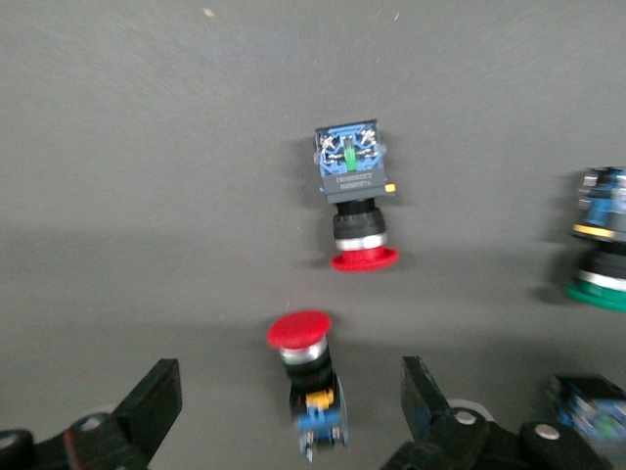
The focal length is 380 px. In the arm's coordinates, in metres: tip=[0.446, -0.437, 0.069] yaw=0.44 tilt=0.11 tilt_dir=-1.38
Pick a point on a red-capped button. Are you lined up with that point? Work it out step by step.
Red-capped button: at (298, 330)
Spot straight below the gripper: (300, 327)
Error right in the picture ≈ -0.001 m
Error up in the picture ≈ -0.003 m
Picture right, in the arm's axes = (cos(yaw), sin(yaw)) = (cos(0.44), sin(0.44)) = (0.905, 0.426)
Picture up, in the arm's axes = (-sin(yaw), cos(yaw)) = (-0.426, 0.905)
Move = error right × picture right + error up × picture up = -0.001 × (0.905, 0.426) + (-0.003) × (-0.426, 0.905) = (0.000, -0.003) m
Goal = tip + move = (0.446, -0.437) + (0.000, -0.003) = (0.446, -0.440) m
Length of the move = √(0.000² + (-0.003)²) = 0.003 m
Lined up (within 0.02 m)? 0.003 < 0.02, so yes
